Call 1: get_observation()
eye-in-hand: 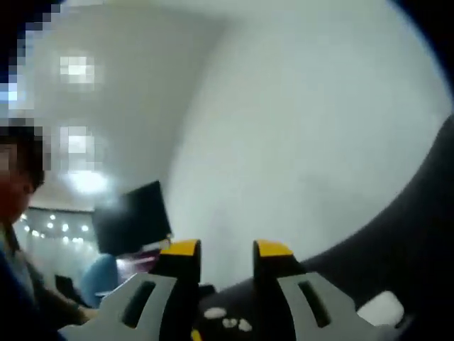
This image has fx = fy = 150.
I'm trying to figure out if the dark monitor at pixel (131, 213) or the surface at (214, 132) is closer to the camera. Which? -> The dark monitor at pixel (131, 213).
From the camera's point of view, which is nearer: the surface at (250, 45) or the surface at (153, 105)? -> The surface at (250, 45).
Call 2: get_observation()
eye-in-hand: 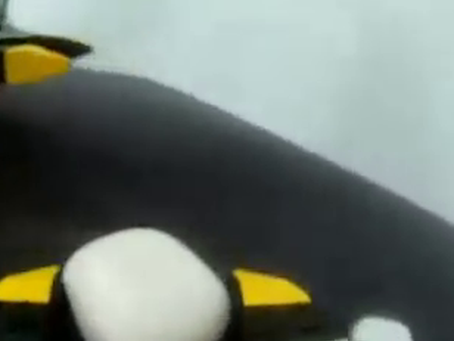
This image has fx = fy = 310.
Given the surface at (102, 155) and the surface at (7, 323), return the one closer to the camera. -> The surface at (7, 323).
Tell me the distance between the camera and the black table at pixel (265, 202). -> 0.324 meters.
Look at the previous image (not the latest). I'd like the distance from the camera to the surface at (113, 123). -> 1.433 meters.
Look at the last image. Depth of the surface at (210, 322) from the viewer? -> 0.088 meters.
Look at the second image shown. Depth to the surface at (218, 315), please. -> 0.091 meters.
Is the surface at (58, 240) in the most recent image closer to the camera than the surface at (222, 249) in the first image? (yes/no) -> Yes.
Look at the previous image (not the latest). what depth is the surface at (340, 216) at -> 0.404 meters.
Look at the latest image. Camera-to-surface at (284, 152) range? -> 0.533 meters.
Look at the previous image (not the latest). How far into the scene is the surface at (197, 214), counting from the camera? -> 1.321 meters.
